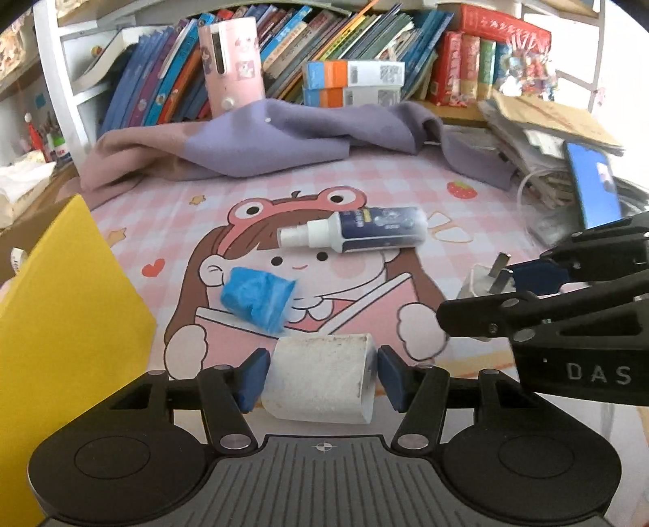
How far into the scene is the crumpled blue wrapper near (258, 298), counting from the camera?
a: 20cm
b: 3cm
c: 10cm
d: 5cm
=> a
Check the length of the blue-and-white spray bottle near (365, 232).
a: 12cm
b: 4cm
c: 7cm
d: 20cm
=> a
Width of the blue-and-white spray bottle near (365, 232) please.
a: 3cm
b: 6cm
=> a
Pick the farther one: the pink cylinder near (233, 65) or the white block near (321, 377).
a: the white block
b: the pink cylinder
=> b
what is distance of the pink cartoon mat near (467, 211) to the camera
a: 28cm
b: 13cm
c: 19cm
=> a
